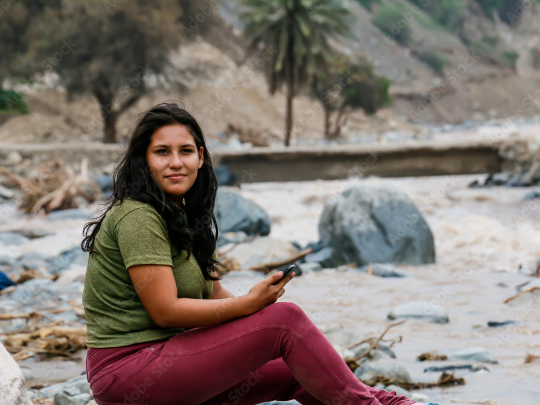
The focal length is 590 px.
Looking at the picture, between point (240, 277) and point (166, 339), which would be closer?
point (166, 339)

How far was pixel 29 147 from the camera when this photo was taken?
643 inches

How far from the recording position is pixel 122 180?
82.7 inches

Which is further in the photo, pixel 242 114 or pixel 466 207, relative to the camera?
pixel 242 114

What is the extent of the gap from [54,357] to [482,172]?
1270 cm

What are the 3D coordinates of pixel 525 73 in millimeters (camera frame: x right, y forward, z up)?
(28137, 64957, 14236)

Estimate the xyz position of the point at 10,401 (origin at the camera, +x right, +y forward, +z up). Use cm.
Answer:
(-91, 209, -69)

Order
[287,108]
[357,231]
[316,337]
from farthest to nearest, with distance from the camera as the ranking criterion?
[287,108], [357,231], [316,337]

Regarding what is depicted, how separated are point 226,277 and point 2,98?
2228 centimetres

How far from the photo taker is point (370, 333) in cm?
452

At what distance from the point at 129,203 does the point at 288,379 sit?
0.87 meters

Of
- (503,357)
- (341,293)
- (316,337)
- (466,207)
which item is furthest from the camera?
(466,207)

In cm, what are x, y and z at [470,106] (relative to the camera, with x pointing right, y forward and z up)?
(1803, 5318, 864)

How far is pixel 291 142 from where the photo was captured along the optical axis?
30098 millimetres

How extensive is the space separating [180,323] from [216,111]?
31.5 m

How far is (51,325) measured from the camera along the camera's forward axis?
454 centimetres

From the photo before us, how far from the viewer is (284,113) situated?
3602cm

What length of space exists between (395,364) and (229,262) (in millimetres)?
3635

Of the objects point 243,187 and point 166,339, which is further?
point 243,187

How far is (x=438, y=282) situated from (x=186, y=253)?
501 centimetres

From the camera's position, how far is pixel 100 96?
20.8 metres

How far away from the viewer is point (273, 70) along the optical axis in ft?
79.5

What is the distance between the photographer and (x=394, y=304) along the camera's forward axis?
5591 mm
